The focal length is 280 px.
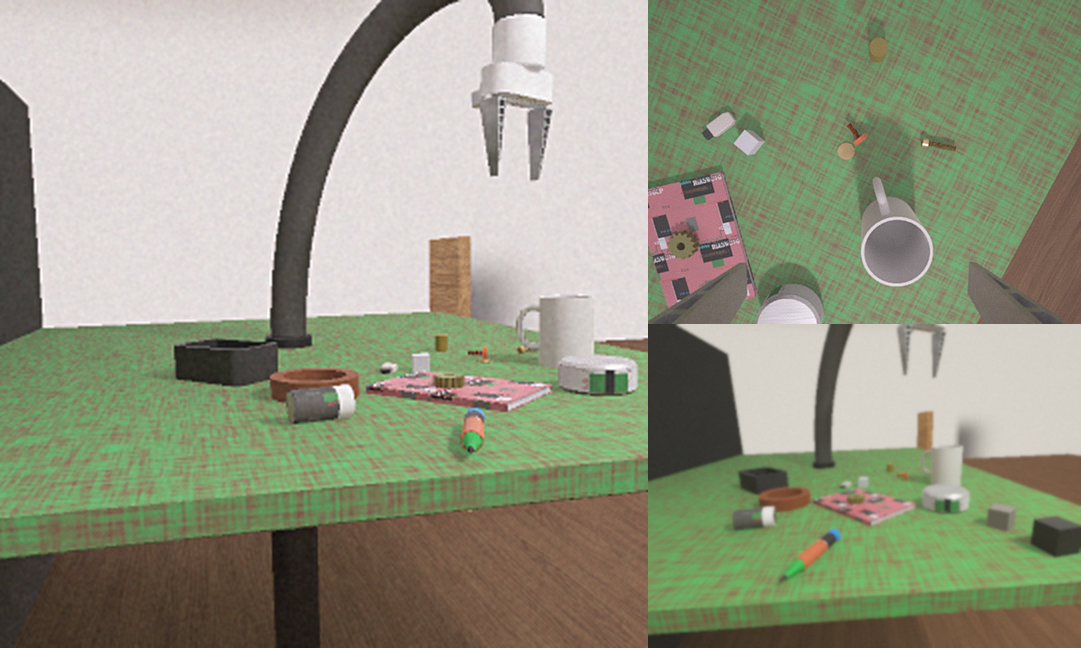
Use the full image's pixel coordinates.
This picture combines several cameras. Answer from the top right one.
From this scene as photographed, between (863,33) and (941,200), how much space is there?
246 millimetres

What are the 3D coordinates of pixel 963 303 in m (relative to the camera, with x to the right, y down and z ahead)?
(0.140, 0.200, 0.399)

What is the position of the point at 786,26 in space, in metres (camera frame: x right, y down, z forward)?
(-0.101, -0.176, 0.365)

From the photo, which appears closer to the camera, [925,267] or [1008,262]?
[925,267]

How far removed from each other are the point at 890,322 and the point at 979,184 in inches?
9.15

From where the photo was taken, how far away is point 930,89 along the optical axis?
373 millimetres

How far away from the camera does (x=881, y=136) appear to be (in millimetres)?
378

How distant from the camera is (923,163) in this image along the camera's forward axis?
0.38 meters

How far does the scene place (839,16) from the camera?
14.33 inches

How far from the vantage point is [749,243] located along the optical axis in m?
0.39

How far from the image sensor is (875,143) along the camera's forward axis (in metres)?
0.38

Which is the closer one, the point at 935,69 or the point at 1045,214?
the point at 935,69

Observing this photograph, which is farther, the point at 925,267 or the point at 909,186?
the point at 909,186

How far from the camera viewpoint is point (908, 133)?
0.38m

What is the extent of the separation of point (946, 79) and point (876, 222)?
212 mm

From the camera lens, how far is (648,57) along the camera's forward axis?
14.45 inches

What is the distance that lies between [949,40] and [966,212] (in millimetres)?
231
